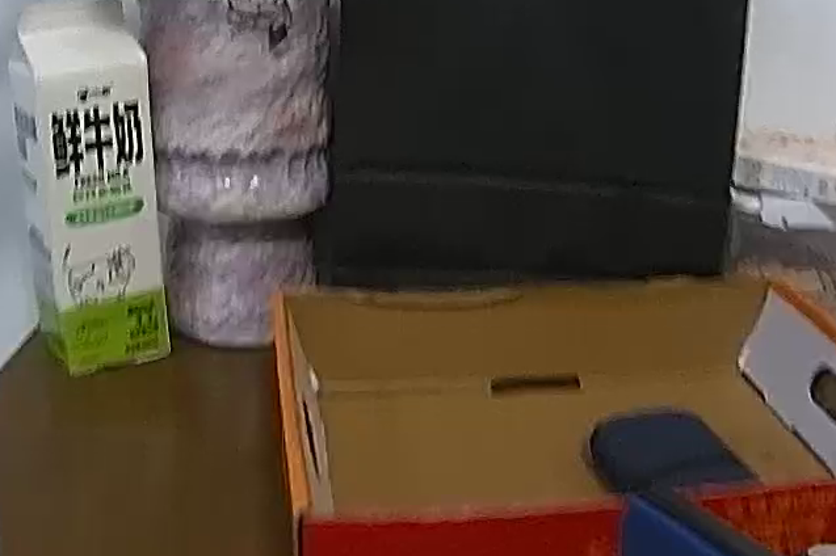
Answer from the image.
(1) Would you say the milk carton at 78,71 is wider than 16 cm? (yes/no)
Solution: no
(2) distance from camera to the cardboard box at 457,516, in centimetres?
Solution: 36.2 cm
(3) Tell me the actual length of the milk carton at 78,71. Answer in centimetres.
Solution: 23.2 cm
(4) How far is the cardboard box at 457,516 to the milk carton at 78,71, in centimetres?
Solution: 34.6 cm
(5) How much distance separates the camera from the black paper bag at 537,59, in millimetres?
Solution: 570 mm
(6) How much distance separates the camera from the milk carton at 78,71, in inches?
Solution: 22.1 in
